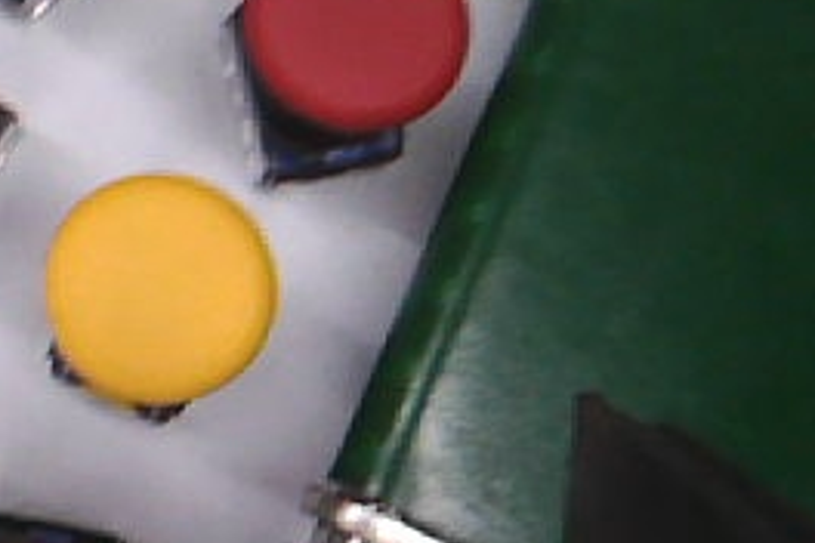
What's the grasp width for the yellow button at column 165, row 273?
3.7 centimeters
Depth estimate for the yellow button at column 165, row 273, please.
24.6 centimeters
